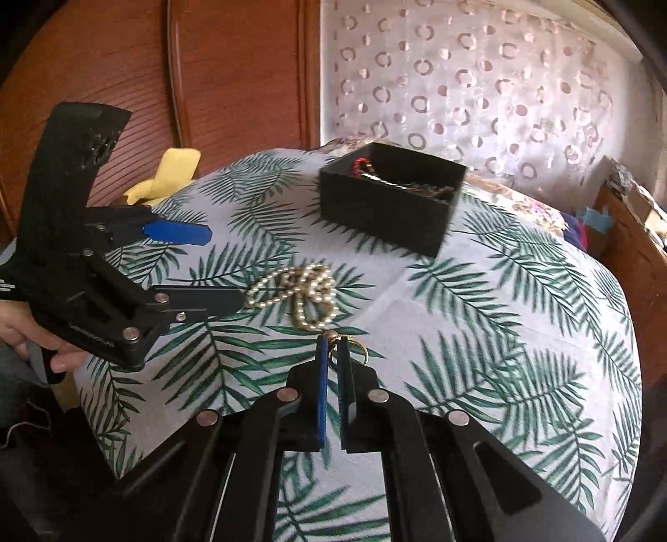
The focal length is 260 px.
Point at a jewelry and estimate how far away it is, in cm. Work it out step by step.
Location: (311, 281)
Opposite edges: (250, 307), (337, 293)
Apparent size = √((337 − 250)² + (307 − 293)²) = 88 px
Physical size ≈ 6.6 cm
Distance = focal length × physical size / apparent size = 260 × 6.6 / 88 = 19.5 cm
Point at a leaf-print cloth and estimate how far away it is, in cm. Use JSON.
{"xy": [512, 328], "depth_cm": 16.5}
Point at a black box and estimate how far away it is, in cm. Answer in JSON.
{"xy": [411, 221], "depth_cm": 21.0}
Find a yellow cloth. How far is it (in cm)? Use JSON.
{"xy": [177, 166], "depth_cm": 51.7}
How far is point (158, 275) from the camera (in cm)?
21.3
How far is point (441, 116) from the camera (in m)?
1.535
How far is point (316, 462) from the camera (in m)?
0.112
